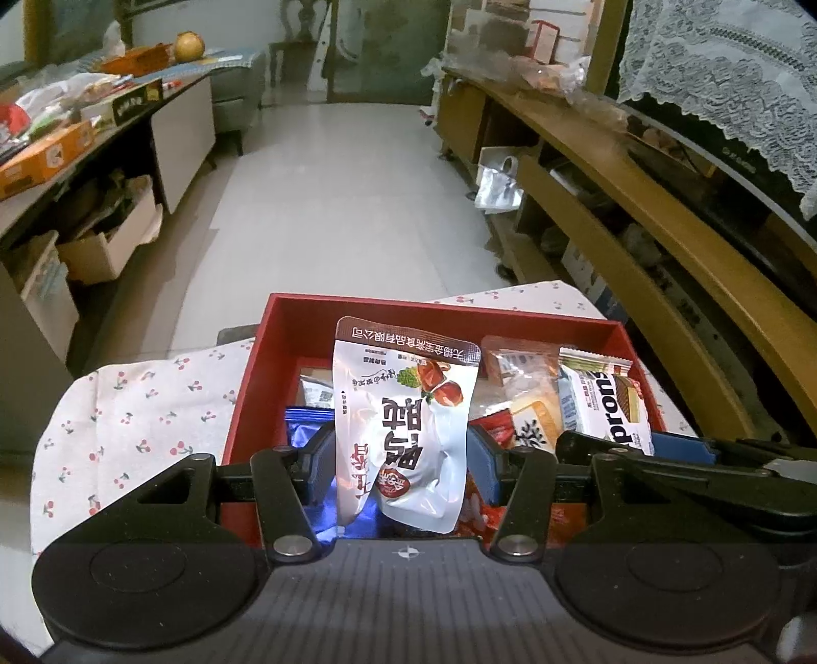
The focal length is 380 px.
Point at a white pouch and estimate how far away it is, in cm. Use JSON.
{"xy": [404, 383], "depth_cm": 16.0}
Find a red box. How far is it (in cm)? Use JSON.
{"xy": [296, 333], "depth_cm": 28.5}
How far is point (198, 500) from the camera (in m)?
0.07
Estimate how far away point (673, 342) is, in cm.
37.1
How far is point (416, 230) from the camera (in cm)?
101.6
